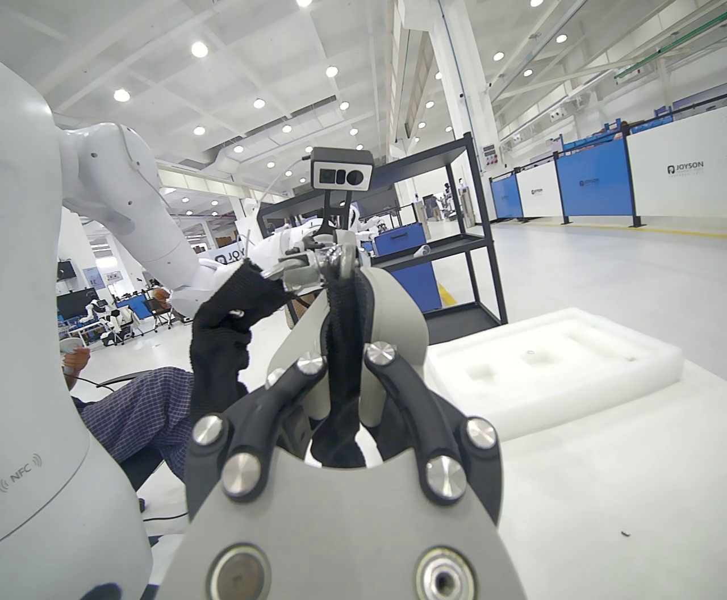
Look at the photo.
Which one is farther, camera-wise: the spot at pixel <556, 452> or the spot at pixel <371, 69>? the spot at pixel <371, 69>
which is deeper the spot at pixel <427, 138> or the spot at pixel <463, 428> the spot at pixel <427, 138>
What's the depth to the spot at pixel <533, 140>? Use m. 5.45 m
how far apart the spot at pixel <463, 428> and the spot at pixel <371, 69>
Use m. 7.06 m
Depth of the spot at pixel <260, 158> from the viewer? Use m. 6.77 m
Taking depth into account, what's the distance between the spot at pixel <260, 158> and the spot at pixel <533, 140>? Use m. 6.27 m
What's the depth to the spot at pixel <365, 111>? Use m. 6.49 m
